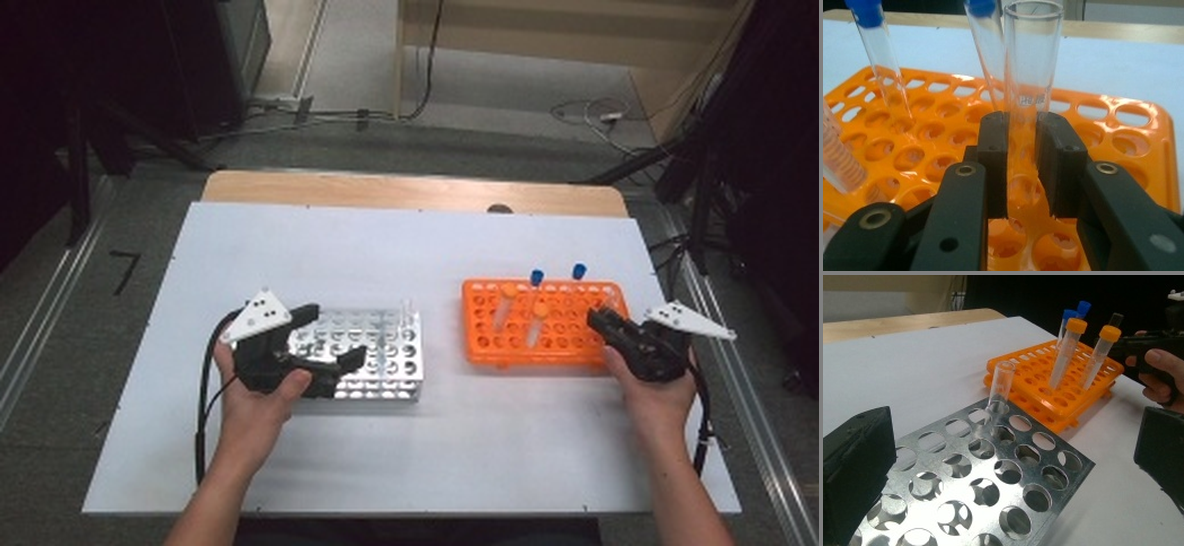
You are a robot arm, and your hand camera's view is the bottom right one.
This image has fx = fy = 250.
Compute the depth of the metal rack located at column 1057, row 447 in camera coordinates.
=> 191 mm.
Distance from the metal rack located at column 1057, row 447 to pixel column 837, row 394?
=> 241 mm.
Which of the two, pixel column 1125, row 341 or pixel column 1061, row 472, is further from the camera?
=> Pixel column 1125, row 341.
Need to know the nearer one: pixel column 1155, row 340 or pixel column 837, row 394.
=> Pixel column 837, row 394.
